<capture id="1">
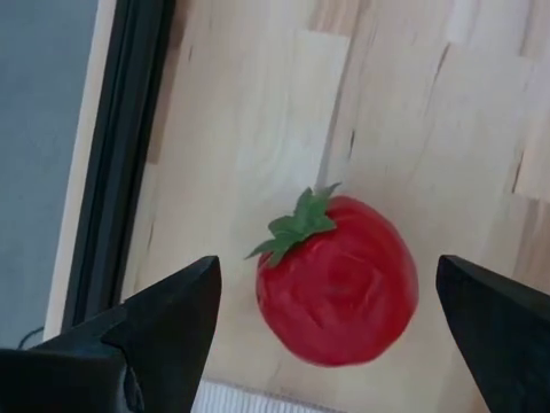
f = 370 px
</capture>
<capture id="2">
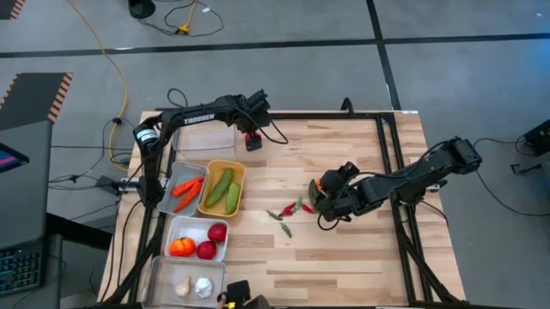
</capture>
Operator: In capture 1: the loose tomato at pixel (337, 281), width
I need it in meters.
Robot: Around 0.062 metres
